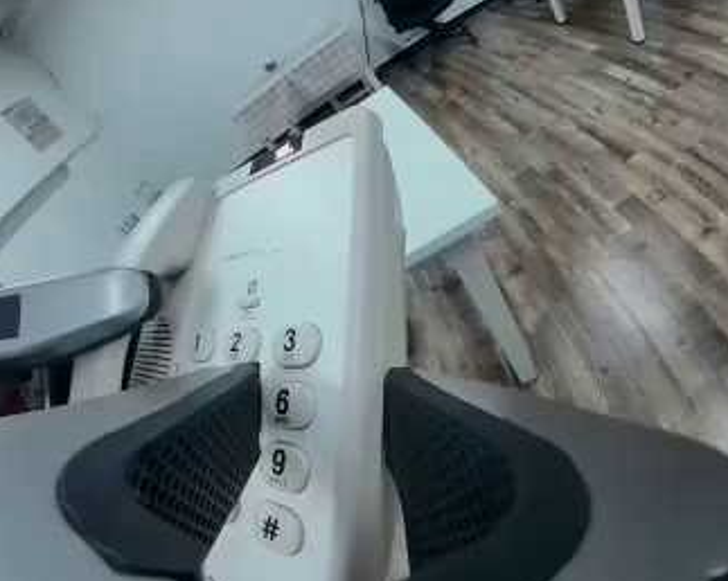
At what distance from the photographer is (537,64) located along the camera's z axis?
66.98 inches

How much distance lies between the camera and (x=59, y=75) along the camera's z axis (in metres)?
2.28

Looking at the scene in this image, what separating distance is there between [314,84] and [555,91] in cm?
149.6

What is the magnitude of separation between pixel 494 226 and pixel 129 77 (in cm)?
363.5

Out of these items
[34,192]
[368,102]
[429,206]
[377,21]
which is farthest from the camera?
[377,21]

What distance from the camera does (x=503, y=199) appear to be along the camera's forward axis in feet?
4.54

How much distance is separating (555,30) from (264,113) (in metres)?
2.16

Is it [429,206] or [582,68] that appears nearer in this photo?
[429,206]

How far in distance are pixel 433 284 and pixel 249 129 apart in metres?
1.73

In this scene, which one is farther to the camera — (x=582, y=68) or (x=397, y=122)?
(x=582, y=68)

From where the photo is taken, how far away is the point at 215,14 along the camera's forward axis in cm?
224.9

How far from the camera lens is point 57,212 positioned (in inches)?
88.80

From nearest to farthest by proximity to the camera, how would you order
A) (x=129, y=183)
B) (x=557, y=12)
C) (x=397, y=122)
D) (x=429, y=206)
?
(x=429, y=206) → (x=397, y=122) → (x=557, y=12) → (x=129, y=183)

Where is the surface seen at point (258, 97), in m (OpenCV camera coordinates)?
(-0.711, -1.284, 1.966)

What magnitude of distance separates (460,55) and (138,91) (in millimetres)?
3197

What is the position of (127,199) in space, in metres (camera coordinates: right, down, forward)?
(-2.512, -0.860, 3.007)

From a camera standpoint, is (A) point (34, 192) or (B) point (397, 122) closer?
(B) point (397, 122)

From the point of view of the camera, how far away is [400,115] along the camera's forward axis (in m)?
0.68

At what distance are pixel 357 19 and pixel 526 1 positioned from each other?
1594 millimetres

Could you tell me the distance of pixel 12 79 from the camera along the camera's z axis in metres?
1.83

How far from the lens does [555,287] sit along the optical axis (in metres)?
1.08

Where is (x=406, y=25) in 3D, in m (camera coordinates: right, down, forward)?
(0.424, -2.169, 2.283)

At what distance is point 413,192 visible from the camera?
1.675 feet
